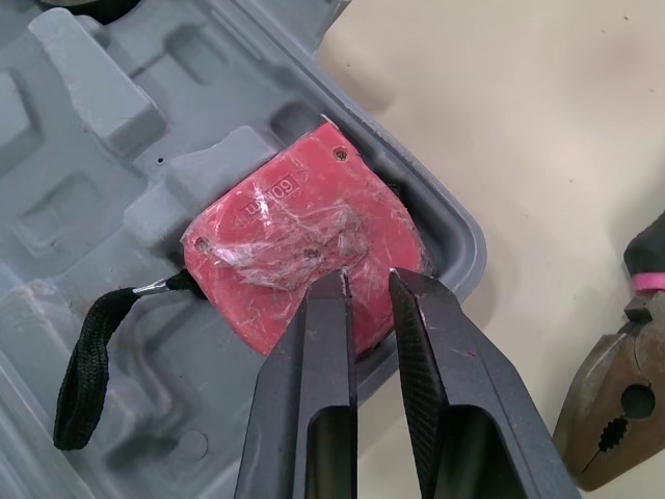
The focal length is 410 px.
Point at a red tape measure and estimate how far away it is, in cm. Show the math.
Position in the image: (302, 239)
Endpoints: (230, 325), (394, 194)
Size in pixels = sqrt((394 - 230)^2 + (325 - 194)^2) = 210 px
Real size: about 5.1 cm
Distance from the camera = focal length * real size / size in pixels = 410 * 5.1 / 210 = 10.0 cm
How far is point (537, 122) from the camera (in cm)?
12.0
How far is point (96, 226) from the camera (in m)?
0.114
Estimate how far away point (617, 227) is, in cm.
11.2
